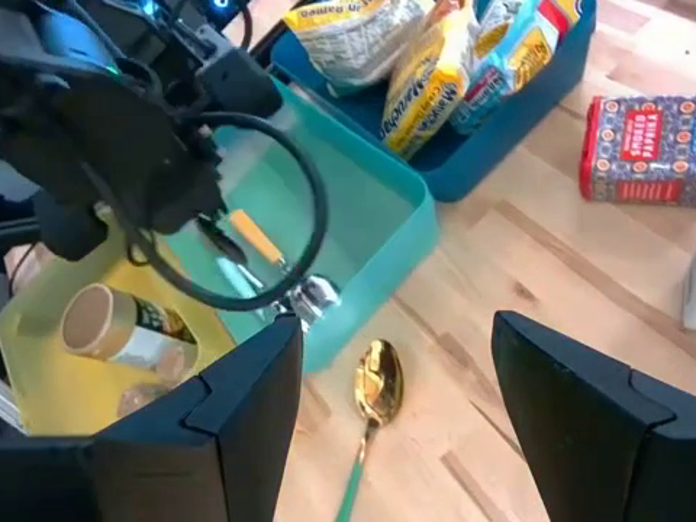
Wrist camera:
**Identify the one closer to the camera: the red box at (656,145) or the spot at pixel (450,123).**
Should be the red box at (656,145).

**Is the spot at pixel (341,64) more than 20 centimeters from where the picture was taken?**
yes

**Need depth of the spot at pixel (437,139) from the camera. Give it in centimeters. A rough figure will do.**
Its depth is about 43 centimeters.

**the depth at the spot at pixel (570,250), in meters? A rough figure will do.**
It's about 0.34 meters away.

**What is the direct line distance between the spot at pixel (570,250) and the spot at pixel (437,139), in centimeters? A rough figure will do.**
16 centimeters or so.

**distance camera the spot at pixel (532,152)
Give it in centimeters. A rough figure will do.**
About 38 centimeters from the camera.

